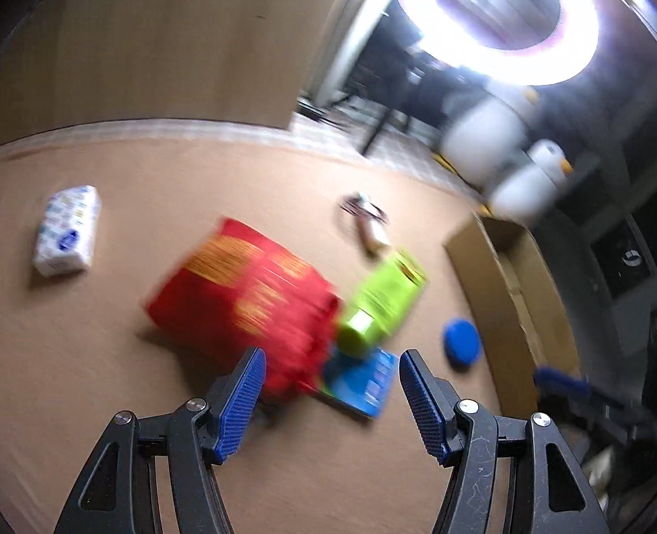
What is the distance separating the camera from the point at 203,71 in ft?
0.771

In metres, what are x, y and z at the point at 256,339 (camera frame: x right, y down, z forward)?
(-0.040, 0.040, 0.143)

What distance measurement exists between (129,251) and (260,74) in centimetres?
25.0

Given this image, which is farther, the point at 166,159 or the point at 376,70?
the point at 376,70

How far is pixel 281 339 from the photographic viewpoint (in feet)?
0.488

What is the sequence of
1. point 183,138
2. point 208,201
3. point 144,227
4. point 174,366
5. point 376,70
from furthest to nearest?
point 376,70 > point 183,138 > point 208,201 > point 144,227 > point 174,366

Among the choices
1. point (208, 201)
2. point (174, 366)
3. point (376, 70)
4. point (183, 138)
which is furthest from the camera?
point (376, 70)

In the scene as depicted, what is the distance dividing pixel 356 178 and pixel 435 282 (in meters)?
0.162

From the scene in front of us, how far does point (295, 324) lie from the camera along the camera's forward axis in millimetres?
159

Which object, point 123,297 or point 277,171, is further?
point 277,171

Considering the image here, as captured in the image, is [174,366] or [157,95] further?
[157,95]

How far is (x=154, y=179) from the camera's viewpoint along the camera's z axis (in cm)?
22.2

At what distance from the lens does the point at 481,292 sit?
27.5cm

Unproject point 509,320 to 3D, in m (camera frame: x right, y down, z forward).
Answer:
(0.195, 0.055, 0.238)

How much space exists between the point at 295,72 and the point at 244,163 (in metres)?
0.139

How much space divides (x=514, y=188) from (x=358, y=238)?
321 mm

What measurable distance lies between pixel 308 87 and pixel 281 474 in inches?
19.55

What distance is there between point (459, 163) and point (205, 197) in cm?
45.3

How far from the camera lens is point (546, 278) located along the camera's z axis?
0.321 metres

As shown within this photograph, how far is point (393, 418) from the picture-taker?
0.637 ft

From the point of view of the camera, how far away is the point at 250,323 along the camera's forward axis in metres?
0.145

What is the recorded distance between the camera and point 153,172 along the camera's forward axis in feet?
0.738

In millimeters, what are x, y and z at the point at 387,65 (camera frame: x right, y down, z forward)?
(87, -309, 319)
